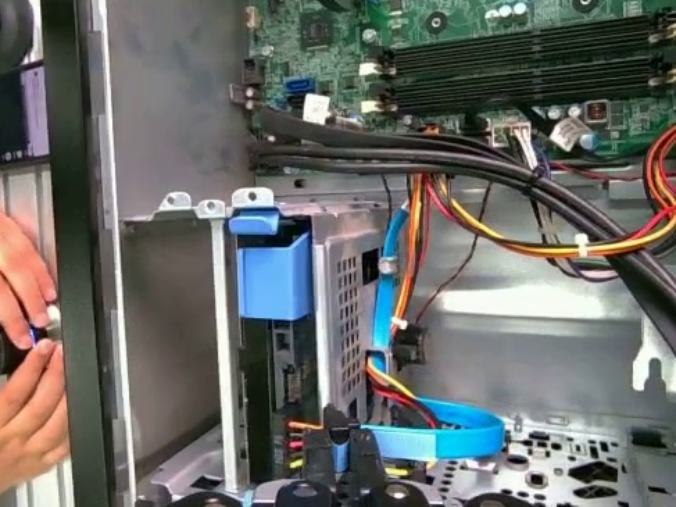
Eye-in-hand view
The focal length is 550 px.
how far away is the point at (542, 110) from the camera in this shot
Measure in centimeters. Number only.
28.5
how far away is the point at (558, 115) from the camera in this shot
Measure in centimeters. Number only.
28.0
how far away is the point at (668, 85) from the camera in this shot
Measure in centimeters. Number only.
27.0
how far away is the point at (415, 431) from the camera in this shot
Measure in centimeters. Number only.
17.0
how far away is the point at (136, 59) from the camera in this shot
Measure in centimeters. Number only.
25.5
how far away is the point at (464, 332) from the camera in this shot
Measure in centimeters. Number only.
33.5
